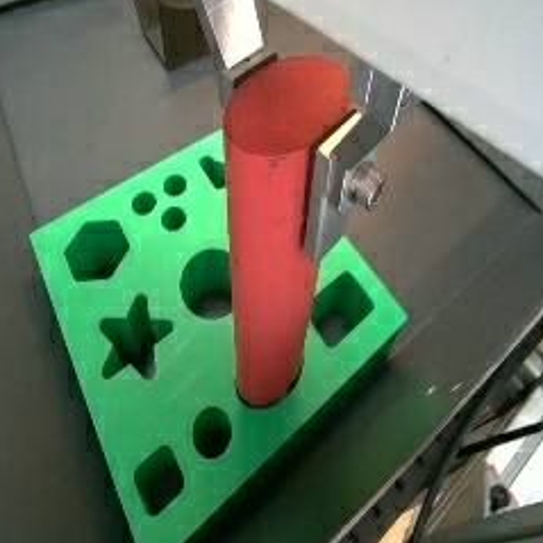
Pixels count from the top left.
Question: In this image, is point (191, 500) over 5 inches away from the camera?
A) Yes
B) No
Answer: A

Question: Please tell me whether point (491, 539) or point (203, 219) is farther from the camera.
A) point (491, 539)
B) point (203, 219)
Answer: B

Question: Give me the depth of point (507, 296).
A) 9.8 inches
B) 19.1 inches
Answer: A

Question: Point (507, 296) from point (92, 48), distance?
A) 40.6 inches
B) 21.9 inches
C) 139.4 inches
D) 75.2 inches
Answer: B

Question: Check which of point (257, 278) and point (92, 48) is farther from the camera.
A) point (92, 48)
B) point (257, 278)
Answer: A

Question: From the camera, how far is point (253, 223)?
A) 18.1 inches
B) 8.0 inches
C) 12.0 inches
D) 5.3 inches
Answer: D

